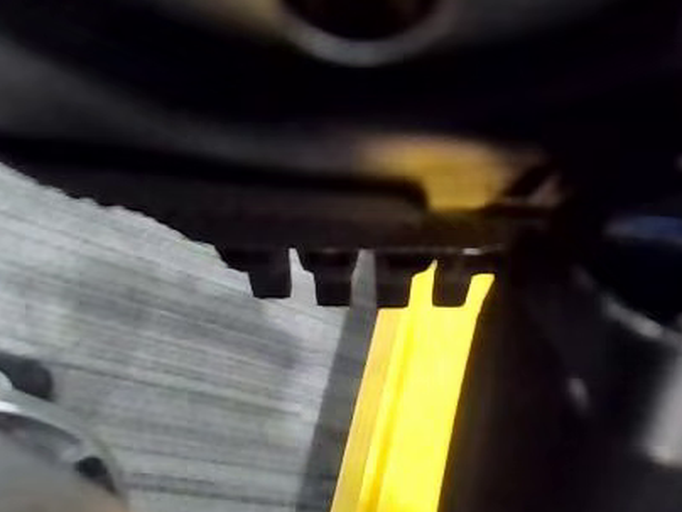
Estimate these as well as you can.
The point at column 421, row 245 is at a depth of 0.07 metres.
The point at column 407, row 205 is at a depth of 0.06 metres.
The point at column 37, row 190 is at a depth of 0.58 metres.
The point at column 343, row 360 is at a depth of 0.69 metres.
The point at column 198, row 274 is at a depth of 0.63 metres.
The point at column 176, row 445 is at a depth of 0.58 metres.
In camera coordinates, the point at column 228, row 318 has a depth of 0.63 metres.
